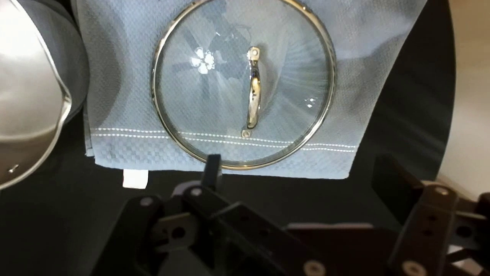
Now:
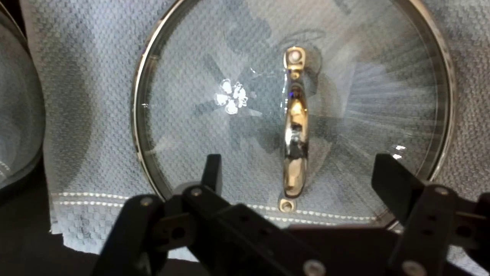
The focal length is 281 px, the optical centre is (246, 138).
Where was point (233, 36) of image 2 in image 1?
[216, 33]
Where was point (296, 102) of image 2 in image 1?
[255, 78]
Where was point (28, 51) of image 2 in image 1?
[80, 34]
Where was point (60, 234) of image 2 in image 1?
[93, 156]
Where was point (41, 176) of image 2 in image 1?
[81, 117]
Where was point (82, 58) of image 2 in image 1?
[115, 38]
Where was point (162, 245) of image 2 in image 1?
on the gripper
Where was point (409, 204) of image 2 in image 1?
on the gripper
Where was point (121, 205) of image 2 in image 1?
[138, 136]
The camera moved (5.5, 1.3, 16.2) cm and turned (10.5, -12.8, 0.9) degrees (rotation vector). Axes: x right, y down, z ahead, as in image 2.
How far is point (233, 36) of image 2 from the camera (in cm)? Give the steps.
Match in image 1: (216, 33)
Lens distortion: small
Corrected for the turn = (216, 33) rotated by (-10.5, 12.8, -0.9) degrees = (278, 89)
Parallax in y = 89 - 36 = 53 px
Pixels from centre = 89 - 138 = -49 px
Depth = (focal length × move down - pixels from centre × move ahead) / parallax = (281 × 1.3 - (-49) × 16.2) / 53 = (365.3 - (-793.8)) / 53 = 1159.1 / 53 = 21.9 cm
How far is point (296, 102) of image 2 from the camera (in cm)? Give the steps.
Match in image 1: (255, 78)
Lens distortion: small
Corrected for the turn = (255, 78) rotated by (-10.5, 12.8, -0.9) degrees = (318, 129)
Parallax in y = 129 - 102 = 27 px
Pixels from centre = 129 - 138 = -9 px
Depth = (focal length × move down - pixels from centre × move ahead) / parallax = (281 × 1.3 - (-9) × 16.2) / 27 = (365.3 - (-145.8)) / 27 = 511.1 / 27 = 18.9 cm
